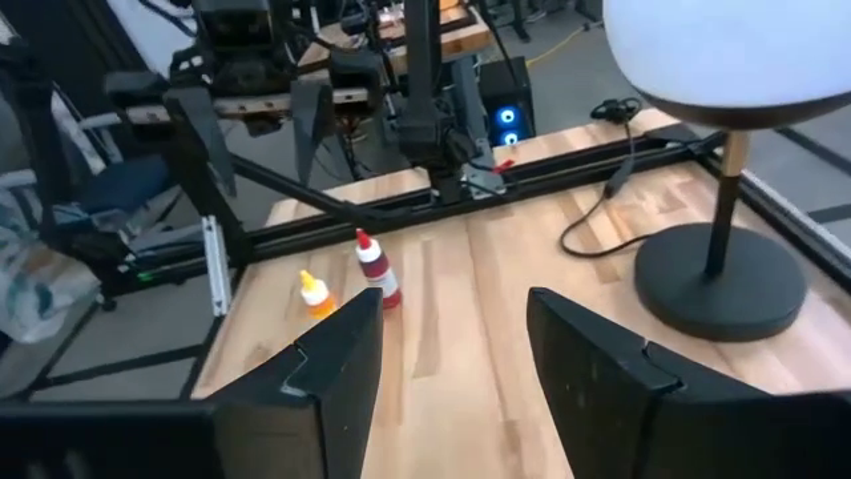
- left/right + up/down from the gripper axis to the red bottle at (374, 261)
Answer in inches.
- 2.8 inches to the left, then 6.2 inches down.
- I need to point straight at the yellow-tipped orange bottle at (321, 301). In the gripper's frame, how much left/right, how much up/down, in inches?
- 5.0 inches to the left, then 7.3 inches down.
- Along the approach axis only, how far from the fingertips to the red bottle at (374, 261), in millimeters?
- 383 millimeters.
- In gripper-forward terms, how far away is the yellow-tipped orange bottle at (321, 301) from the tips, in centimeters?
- 33.6 centimeters.
